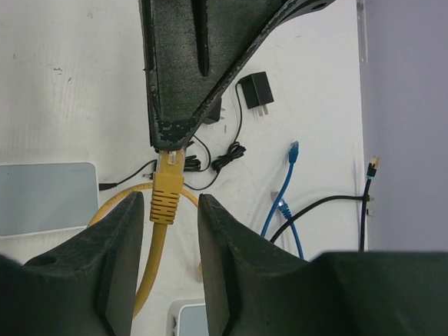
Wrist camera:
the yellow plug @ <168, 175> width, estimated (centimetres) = 1.3
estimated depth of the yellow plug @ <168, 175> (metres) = 0.144
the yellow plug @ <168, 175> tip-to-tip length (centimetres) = 3.1
